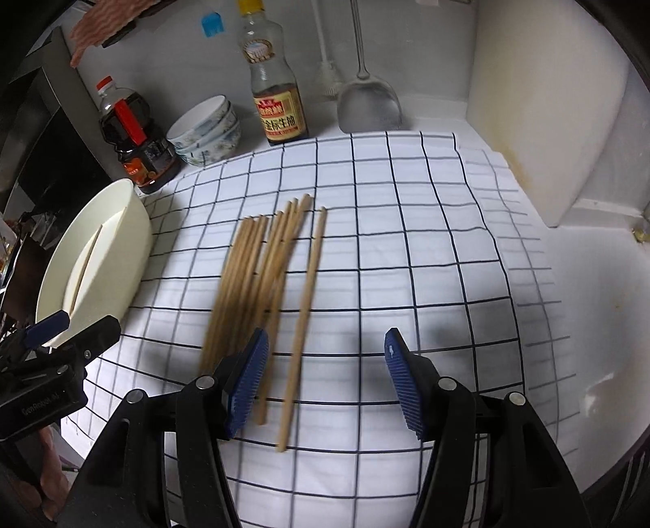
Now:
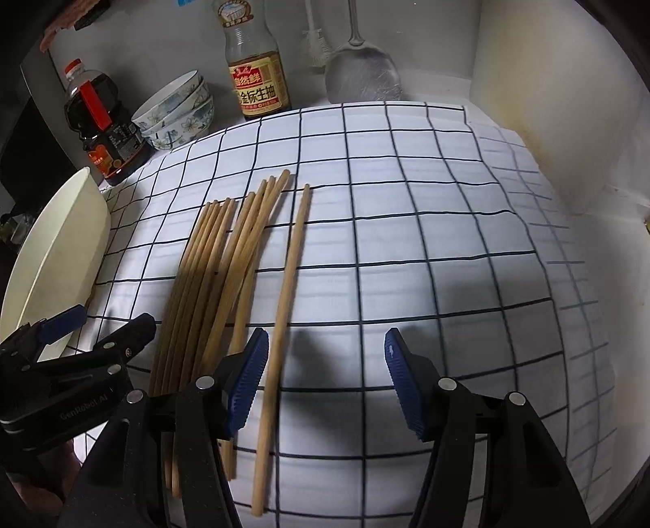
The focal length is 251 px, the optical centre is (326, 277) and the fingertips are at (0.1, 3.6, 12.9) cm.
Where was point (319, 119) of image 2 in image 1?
[332, 148]
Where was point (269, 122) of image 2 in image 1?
[290, 149]
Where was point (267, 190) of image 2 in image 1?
[292, 210]
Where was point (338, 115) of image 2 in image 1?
[348, 144]
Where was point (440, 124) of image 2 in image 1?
[433, 151]
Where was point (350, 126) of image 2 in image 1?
[357, 154]
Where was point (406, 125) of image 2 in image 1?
[403, 153]
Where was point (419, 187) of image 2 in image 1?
[409, 209]
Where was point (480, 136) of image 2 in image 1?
[467, 161]
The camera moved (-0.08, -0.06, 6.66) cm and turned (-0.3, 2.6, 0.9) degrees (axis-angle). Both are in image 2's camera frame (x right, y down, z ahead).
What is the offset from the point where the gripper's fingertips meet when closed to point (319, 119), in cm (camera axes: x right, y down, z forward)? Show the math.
Same point in image 1: (332, 148)
Lens distortion: too large to triangulate
Depth by eye ≈ 23.3 cm
Right of the camera ≈ -0.7 cm
Down from the camera ≈ -17.1 cm
Offset = (right, down, depth) - fingertips = (-0.7, -17.1, 23.3) - (0.1, 3.6, 12.9) = (-0.8, -20.7, 10.4) cm
If I closed now, would that point be between the fingertips? no
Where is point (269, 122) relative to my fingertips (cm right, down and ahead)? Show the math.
Same point in image 1: (290, 149)
Lens distortion: too large to triangulate
Depth by eye ≈ 24.0 cm
Right of the camera ≈ -6.5 cm
Down from the camera ≈ -17.6 cm
Offset = (right, down, depth) - fingertips = (-6.5, -17.6, 24.0) - (0.1, 3.6, 12.9) = (-6.6, -21.2, 11.1) cm
If I closed now, would that point be between the fingertips? no
